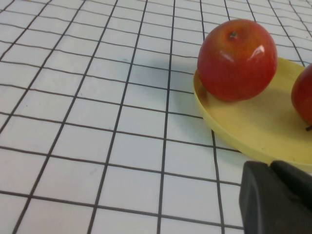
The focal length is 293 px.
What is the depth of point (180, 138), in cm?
28.5
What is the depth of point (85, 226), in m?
0.210
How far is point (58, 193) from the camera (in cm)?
22.6
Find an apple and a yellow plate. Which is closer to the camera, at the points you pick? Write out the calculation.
Apple: pixel (237, 53), depth: about 27.9 cm
Yellow plate: pixel (253, 128), depth: about 30.8 cm
Comparison: 27.9 < 30.8
Closer to the camera: apple
